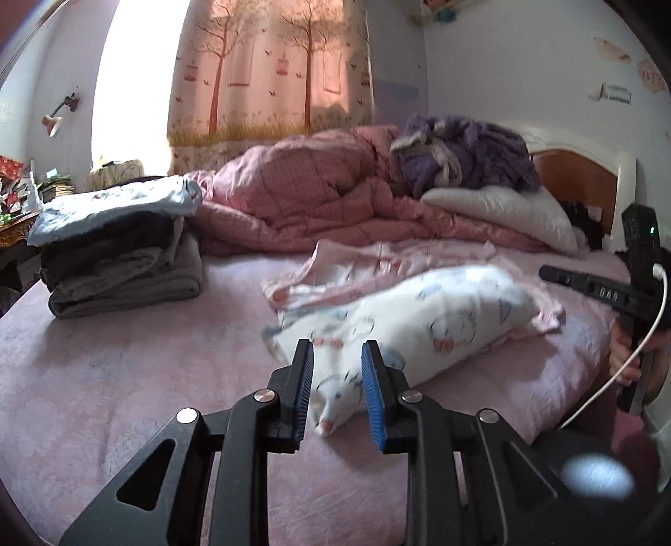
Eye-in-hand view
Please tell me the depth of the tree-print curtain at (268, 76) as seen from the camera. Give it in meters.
around 1.048 metres
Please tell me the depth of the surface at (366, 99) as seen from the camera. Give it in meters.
around 1.357 metres
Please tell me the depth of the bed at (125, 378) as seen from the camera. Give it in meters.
around 0.176 metres
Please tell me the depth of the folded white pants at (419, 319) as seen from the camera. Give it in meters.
around 0.189 metres
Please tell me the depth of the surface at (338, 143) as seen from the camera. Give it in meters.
around 0.597 metres
